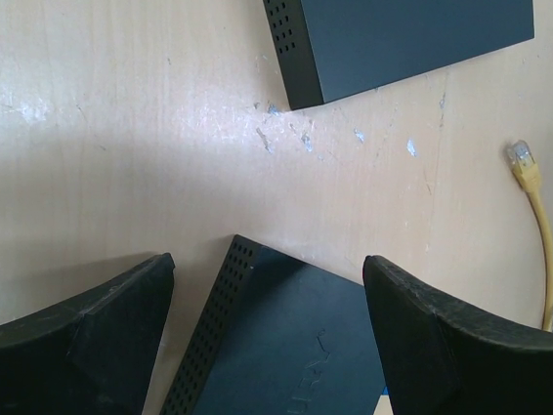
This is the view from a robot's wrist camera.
the spot at pixel (305, 229)/the spot at pixel (259, 375) farther from lens: The spot at pixel (305, 229).
farther item, the spot at pixel (277, 295) vs the spot at pixel (361, 282): The spot at pixel (361, 282).
the spot at pixel (279, 177) depth from viewpoint: 173 millimetres.
the spot at pixel (299, 237) z distance from camera: 182 millimetres.
